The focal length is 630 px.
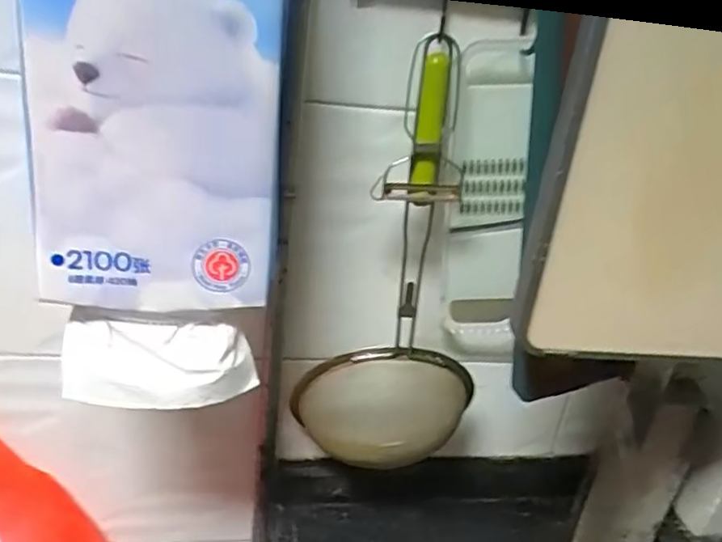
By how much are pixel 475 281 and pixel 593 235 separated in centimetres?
20.2

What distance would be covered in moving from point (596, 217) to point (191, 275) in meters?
0.273

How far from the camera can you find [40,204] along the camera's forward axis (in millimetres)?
410

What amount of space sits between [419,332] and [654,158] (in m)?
0.307

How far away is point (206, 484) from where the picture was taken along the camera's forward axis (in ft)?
2.196

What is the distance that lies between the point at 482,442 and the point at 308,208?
13.81 inches

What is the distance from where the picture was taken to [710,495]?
622mm

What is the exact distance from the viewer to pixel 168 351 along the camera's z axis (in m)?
0.459

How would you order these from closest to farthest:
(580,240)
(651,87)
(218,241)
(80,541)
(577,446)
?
(651,87), (580,240), (218,241), (80,541), (577,446)

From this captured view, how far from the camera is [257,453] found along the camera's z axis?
651mm

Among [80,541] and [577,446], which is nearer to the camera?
[80,541]

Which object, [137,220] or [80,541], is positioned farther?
[80,541]

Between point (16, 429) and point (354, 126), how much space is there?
1.453 ft

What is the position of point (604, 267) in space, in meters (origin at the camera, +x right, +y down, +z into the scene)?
(0.153, -0.002, 0.395)

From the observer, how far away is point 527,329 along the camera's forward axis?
0.401 meters

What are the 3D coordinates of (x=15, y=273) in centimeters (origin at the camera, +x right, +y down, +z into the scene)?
(-28.9, 0.2, 52.3)

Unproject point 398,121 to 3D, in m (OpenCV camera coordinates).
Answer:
(0.031, -0.125, 0.524)

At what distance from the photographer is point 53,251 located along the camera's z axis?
42.2 centimetres

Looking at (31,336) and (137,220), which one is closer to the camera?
(137,220)

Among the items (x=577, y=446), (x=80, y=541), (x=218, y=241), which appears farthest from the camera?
(x=577, y=446)

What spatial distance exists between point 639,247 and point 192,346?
0.318 metres

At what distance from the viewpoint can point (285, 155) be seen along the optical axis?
24.52 inches

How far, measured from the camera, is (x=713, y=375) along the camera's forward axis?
1.967 ft
